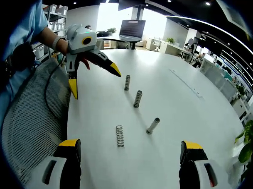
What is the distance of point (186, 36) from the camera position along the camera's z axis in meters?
3.174

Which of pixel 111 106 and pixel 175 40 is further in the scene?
pixel 175 40

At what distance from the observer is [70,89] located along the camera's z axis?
317 mm

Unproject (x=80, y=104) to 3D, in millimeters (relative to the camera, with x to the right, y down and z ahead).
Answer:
(-145, 31, 248)

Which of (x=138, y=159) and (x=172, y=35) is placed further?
(x=172, y=35)

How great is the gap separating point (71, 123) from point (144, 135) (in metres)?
0.196

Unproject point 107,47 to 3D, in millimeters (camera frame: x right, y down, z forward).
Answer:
(-910, -2294, 3783)

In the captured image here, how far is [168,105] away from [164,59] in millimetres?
629

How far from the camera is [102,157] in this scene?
0.482 feet

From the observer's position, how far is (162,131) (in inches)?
8.18

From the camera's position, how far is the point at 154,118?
0.240m

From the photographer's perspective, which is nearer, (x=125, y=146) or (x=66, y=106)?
(x=125, y=146)

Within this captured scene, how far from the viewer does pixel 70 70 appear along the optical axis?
0.582 feet

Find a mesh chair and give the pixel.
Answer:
(30, 119)

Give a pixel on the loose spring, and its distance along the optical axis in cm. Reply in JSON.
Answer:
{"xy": [119, 135], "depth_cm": 19.1}

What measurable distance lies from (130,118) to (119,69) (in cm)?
29.2

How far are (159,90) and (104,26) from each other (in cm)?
407.1

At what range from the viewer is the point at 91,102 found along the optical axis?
260 mm

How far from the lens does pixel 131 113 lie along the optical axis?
246 millimetres
